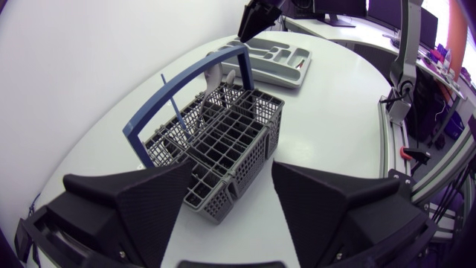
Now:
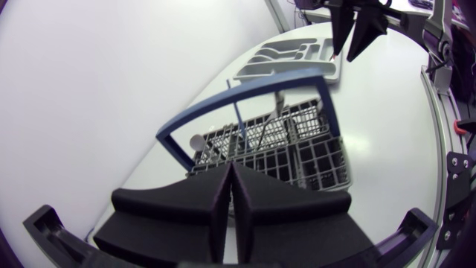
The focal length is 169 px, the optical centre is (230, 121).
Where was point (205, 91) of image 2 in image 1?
[169, 67]
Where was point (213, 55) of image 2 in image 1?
[185, 34]
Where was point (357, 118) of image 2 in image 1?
[309, 122]
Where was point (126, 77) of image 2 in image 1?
[99, 35]
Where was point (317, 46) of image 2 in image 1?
[288, 52]
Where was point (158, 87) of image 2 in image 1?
[126, 53]
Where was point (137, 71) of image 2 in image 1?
[111, 32]
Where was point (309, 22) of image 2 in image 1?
[285, 29]
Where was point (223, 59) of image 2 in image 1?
[193, 41]
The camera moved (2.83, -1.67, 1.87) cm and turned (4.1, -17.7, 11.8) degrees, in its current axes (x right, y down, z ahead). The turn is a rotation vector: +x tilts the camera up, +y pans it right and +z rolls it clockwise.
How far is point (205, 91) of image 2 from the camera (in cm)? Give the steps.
In image 1: (169, 67)
Lens distortion: too large to triangulate
Depth by eye ≈ 77.4 cm
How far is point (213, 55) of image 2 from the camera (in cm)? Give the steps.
In image 1: (185, 34)
Lens distortion: too large to triangulate
Depth by eye ≈ 84.3 cm
